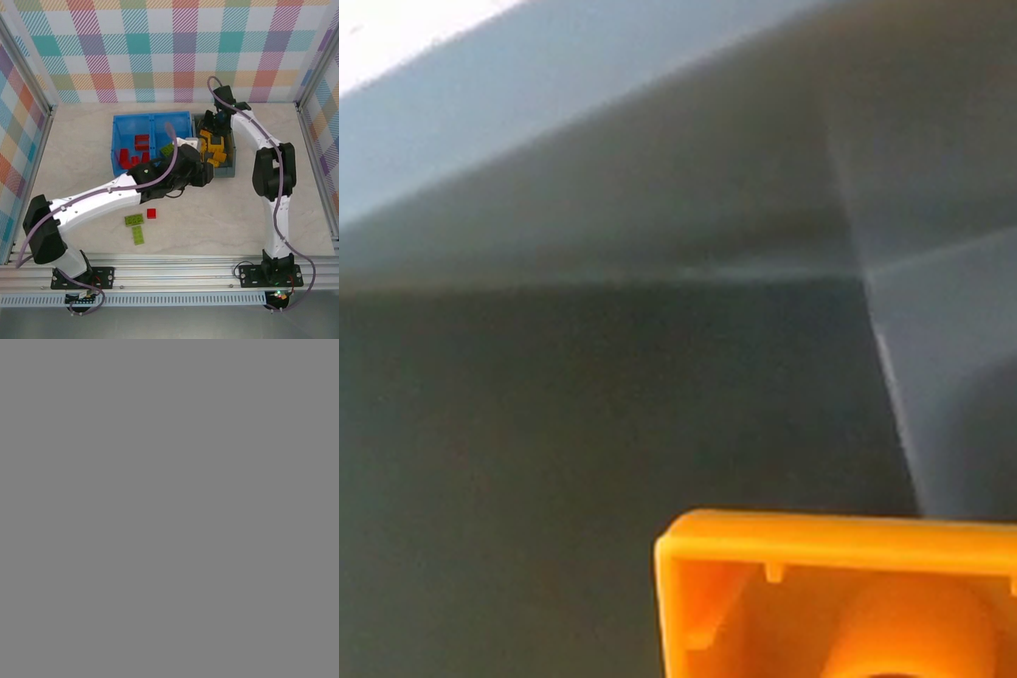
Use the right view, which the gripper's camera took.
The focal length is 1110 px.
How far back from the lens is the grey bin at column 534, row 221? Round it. 4 in
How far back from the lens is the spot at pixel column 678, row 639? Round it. 3 in
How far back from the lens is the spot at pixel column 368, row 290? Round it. 4 in
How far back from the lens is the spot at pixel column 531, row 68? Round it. 3 in
